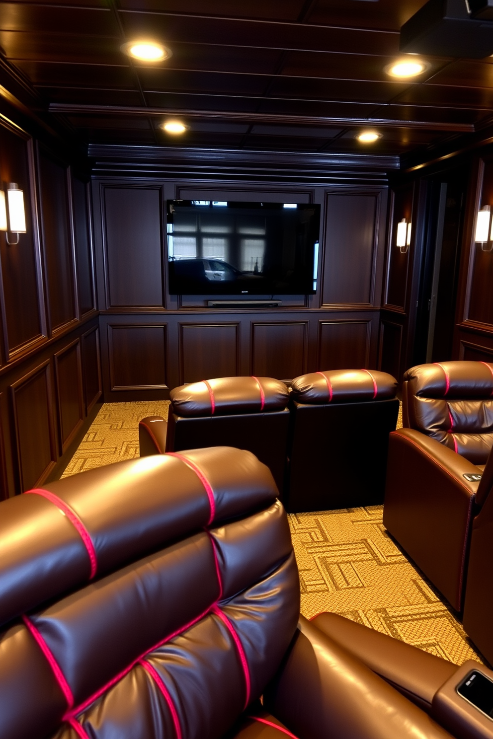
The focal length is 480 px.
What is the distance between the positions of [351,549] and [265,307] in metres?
2.85

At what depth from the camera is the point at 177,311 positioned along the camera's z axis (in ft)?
14.9

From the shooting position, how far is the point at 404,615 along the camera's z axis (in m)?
1.84

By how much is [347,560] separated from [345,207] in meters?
3.52

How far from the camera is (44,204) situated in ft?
9.45

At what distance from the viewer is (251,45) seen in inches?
84.7

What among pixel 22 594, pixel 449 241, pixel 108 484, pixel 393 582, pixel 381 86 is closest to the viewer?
pixel 22 594

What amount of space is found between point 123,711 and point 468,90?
3.19 metres

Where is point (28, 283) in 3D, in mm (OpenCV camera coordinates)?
(-1169, -461, 2584)

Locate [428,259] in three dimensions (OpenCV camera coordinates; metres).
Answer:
(1.60, -0.97, 4.25)

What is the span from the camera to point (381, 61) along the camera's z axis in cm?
232

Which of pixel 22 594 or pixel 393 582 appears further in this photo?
pixel 393 582

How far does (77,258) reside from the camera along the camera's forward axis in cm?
365

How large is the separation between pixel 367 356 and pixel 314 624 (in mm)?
4140

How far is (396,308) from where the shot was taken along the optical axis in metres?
4.56

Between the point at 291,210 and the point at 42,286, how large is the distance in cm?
257

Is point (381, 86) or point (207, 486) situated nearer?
point (207, 486)

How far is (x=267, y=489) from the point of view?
100cm

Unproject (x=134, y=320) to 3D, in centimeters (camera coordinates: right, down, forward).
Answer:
(-104, -46, 450)

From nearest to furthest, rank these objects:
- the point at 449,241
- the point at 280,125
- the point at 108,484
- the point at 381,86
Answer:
the point at 108,484, the point at 381,86, the point at 280,125, the point at 449,241

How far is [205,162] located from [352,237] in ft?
5.17

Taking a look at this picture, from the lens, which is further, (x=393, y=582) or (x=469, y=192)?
(x=469, y=192)

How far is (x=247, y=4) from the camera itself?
1.81 meters
